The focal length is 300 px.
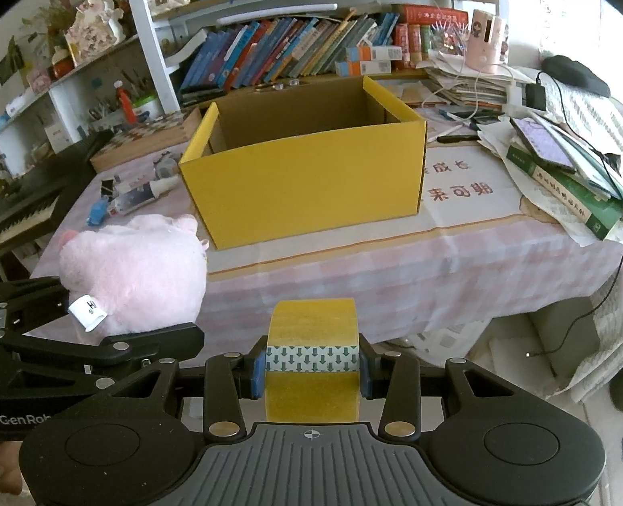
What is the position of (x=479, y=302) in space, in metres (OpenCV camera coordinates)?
(0.229, 0.064, 0.357)

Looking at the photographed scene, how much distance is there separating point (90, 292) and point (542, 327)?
3.982ft

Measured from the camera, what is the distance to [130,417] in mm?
50

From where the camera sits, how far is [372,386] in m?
0.094

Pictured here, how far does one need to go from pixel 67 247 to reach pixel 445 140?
526 mm

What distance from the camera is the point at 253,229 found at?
1.047 ft

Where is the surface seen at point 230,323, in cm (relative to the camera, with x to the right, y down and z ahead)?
(-9.3, 8.0, 32.6)

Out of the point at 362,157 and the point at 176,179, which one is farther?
the point at 176,179

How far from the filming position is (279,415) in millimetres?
111

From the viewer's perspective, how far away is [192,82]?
70.5cm

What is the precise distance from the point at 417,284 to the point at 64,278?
0.311 metres

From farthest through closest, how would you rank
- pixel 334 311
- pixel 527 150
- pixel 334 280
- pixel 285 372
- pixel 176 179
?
pixel 176 179, pixel 527 150, pixel 334 280, pixel 334 311, pixel 285 372

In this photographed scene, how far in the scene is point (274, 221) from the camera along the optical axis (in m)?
0.314

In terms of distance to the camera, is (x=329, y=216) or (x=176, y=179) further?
(x=176, y=179)

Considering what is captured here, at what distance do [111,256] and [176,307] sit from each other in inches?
1.47

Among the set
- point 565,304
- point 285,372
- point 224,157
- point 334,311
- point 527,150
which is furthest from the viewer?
point 565,304

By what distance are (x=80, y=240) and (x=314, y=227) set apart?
0.809 feet

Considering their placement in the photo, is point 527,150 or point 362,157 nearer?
point 362,157

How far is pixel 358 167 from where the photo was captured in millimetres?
280

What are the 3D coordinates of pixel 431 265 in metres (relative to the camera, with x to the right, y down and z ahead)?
(0.125, 0.012, 0.295)

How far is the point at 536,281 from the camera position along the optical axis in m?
0.339

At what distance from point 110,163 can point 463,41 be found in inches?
39.45

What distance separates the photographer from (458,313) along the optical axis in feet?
1.221
